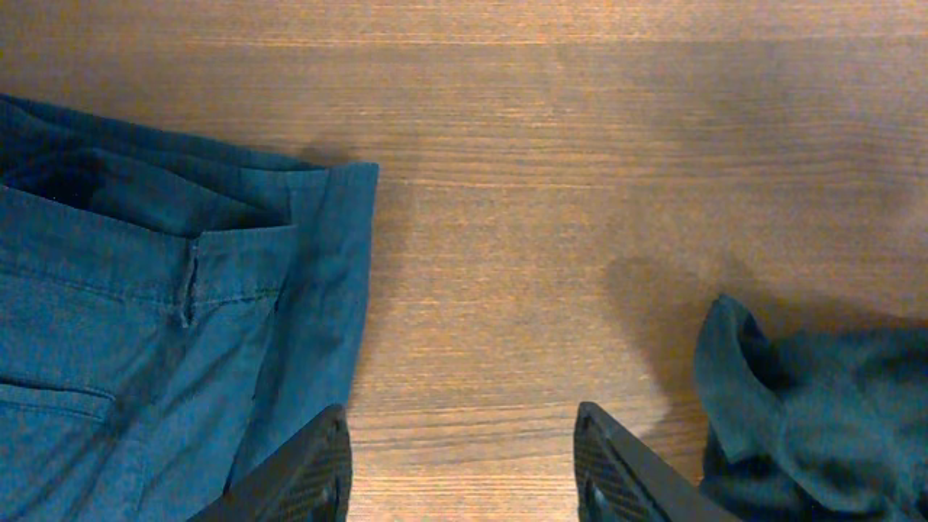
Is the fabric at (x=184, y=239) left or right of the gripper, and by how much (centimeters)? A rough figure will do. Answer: Left 16 centimeters
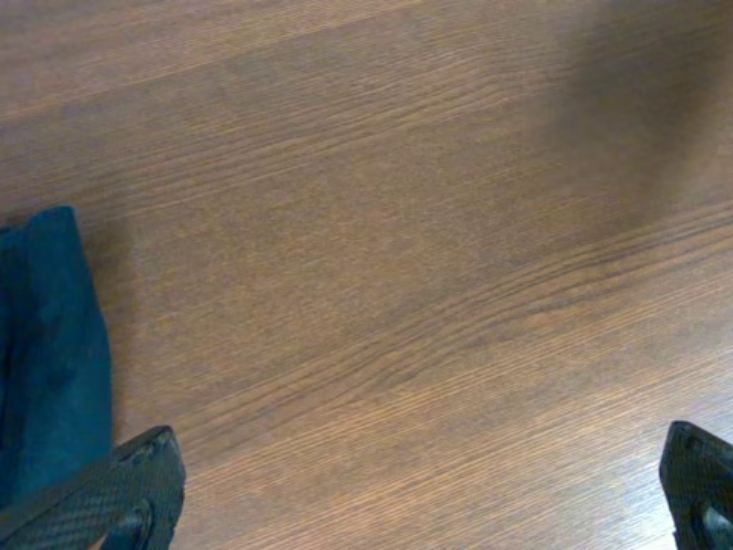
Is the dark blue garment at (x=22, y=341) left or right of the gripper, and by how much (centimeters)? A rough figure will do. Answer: Left 23 centimeters
